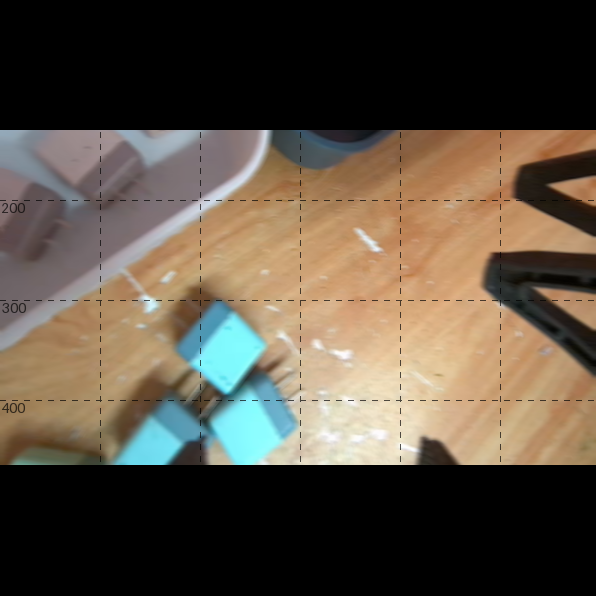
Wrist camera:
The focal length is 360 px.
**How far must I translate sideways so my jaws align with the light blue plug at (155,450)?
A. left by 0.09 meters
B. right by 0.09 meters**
A.

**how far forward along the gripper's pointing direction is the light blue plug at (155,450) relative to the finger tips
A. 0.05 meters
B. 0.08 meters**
B.

